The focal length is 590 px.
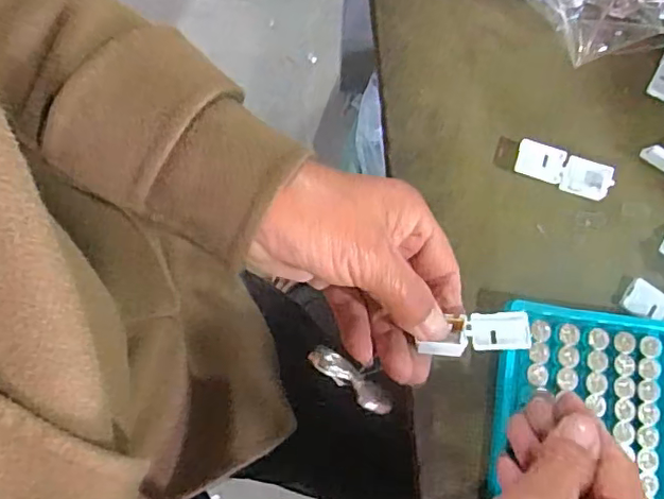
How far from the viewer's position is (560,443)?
25.9cm

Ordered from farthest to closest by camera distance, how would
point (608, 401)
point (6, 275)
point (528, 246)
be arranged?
1. point (528, 246)
2. point (608, 401)
3. point (6, 275)

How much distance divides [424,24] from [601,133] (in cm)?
12.4

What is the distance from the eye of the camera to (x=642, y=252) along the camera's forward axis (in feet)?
1.128

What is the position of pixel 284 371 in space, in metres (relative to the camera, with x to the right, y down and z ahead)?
(-0.038, 0.098, 0.480)

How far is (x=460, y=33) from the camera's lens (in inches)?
14.22

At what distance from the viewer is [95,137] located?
25.9cm

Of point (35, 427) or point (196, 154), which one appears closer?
point (35, 427)

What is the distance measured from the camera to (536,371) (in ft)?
1.018

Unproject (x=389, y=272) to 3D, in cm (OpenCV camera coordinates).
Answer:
(2.6, 1.0, 26.9)

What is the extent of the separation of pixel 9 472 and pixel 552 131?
31.4 centimetres

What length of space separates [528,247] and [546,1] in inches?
5.97

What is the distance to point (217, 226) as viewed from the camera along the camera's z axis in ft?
0.890

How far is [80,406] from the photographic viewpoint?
0.213 metres

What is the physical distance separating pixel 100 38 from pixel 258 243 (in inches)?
4.50

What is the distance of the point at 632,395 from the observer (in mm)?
307

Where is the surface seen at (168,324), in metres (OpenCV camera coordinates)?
(-0.104, 0.048, 0.379)

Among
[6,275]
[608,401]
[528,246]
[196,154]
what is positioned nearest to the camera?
[6,275]

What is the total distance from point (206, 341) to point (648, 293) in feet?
0.920

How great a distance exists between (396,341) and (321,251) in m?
0.063

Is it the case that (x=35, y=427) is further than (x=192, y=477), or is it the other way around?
(x=192, y=477)

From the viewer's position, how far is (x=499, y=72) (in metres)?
0.357

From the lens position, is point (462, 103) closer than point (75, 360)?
No
